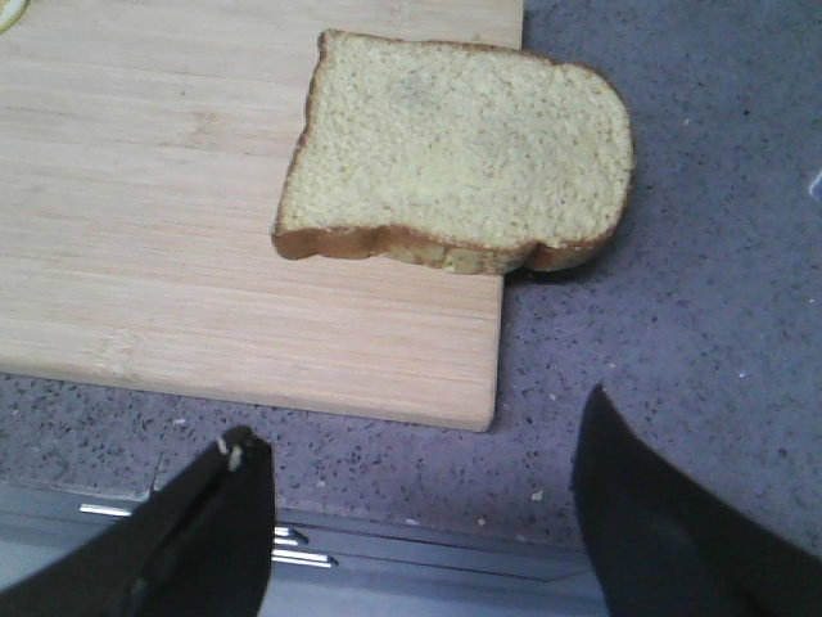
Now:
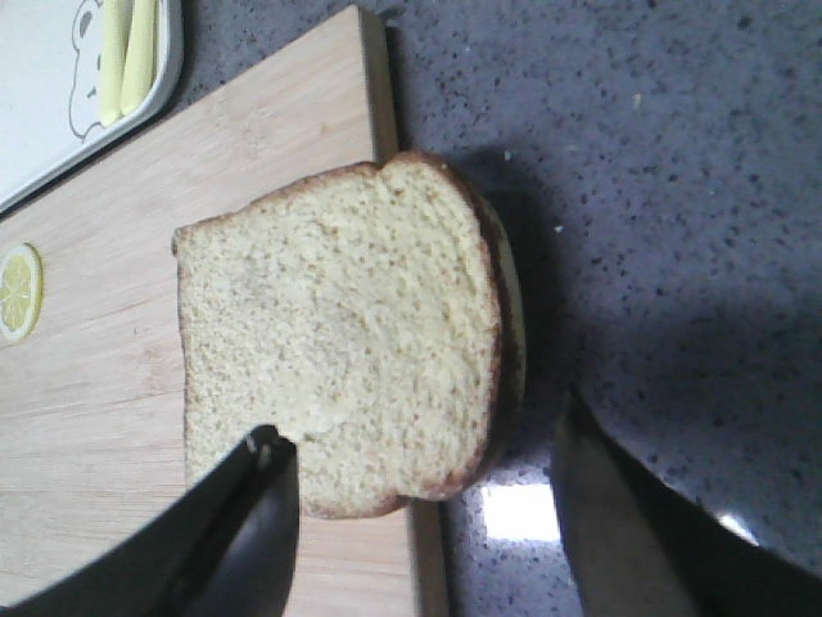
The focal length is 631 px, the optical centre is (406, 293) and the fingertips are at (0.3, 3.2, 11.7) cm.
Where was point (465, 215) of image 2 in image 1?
[620, 109]
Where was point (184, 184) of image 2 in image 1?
[302, 15]
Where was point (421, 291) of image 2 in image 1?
[580, 136]
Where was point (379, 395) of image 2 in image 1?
[533, 183]
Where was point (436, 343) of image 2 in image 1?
[586, 167]
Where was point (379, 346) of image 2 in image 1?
[538, 156]
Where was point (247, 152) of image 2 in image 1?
[390, 22]
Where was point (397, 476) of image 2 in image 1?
[539, 232]
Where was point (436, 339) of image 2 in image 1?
[586, 165]
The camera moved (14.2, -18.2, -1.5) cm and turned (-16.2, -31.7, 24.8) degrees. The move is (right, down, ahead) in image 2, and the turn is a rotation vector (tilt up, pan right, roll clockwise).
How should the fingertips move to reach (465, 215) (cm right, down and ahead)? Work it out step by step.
In image 1: (620, 109)
Lens distortion: small
Corrected for the turn = (620, 109) rotated by (16.2, 31.7, -24.8) degrees = (1018, -498)
Disparity in y = -498 - 215 = -713 px
Pixels from centre = -498 - 293 = -791 px
Depth = (focal length * move down - pixels from centre * move ahead) / disparity = (631 * (-18.2) - (-791) * (-1.5)) / (-713) = (-11484.2 - 1186.5) / (-713) = -12670.7 / (-713) = 17.8 cm
Right of the camera = (x - centre x) * depth / focal length = (465 - 406) * 17.8 / 631 = 1.7 cm
Down from the camera = (y - centre y) * depth / focal length = (215 - 293) * 17.8 / 631 = -2.2 cm
From the fingertips = (right, down, depth) - fingertips = (1.7, -2.2, 17.8) - (0.3, 3.2, 11.7) = (1.4, -5.4, 6.1) cm
Between the fingers? no
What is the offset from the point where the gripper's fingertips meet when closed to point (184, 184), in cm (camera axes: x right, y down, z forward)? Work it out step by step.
In image 1: (302, 15)
Lens distortion: small
Corrected for the turn = (302, 15) rotated by (16.2, 31.7, -24.8) degrees = (489, -231)
Disparity in y = -231 - 184 = -415 px
Pixels from centre = -231 - 293 = -524 px
Depth = (focal length * move down - pixels from centre * move ahead) / disparity = (631 * (-18.2) - (-524) * (-1.5)) / (-415) = (-11484.2 - 786) / (-415) = -12270.2 / (-415) = 29.6 cm
Right of the camera = (x - centre x) * depth / focal length = (184 - 406) * 29.6 / 631 = -10.4 cm
Down from the camera = (y - centre y) * depth / focal length = (184 - 293) * 29.6 / 631 = -5.1 cm
From the fingertips = (right, down, depth) - fingertips = (-10.4, -5.1, 29.6) - (0.3, 3.2, 11.7) = (-10.7, -8.3, 17.9) cm
Between the fingers? no
